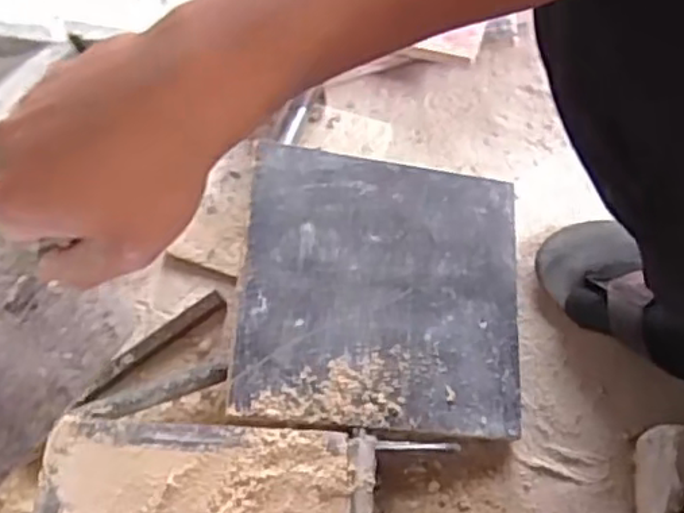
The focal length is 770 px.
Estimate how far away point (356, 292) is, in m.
0.676
